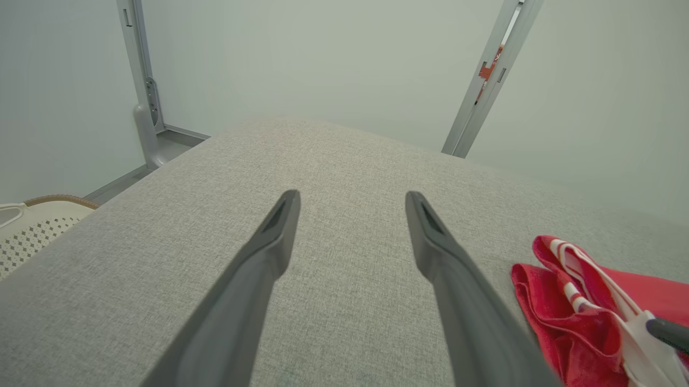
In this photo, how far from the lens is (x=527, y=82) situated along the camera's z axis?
64.3 centimetres

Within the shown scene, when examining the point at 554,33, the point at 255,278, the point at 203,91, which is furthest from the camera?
the point at 203,91

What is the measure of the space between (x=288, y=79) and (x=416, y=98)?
377mm

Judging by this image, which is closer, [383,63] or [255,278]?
[255,278]

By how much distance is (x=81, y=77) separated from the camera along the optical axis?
0.516m

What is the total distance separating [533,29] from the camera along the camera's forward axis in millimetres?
585

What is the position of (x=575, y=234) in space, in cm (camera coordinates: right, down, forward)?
(29.1, 6.2, 32.1)

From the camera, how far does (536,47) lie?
0.600 metres

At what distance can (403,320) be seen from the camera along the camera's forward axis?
201 millimetres

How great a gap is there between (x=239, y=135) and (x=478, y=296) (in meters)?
0.413

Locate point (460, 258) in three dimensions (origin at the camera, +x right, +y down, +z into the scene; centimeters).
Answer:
(3.3, 2.1, 7.4)

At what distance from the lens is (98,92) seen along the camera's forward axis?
0.559 metres

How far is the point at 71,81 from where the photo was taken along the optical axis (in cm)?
50.2

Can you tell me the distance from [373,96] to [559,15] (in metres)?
0.456

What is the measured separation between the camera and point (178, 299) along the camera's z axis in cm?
18.8

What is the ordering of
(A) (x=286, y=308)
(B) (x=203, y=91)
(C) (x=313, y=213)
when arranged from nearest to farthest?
1. (A) (x=286, y=308)
2. (C) (x=313, y=213)
3. (B) (x=203, y=91)

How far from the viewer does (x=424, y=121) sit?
2.477 ft

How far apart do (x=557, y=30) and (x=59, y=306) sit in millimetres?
907

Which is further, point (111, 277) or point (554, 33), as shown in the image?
point (554, 33)

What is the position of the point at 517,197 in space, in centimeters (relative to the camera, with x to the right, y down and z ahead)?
(24.8, 1.8, 37.2)

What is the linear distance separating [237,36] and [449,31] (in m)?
0.581

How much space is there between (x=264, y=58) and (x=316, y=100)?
7.57 inches

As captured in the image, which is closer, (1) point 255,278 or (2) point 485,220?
(1) point 255,278
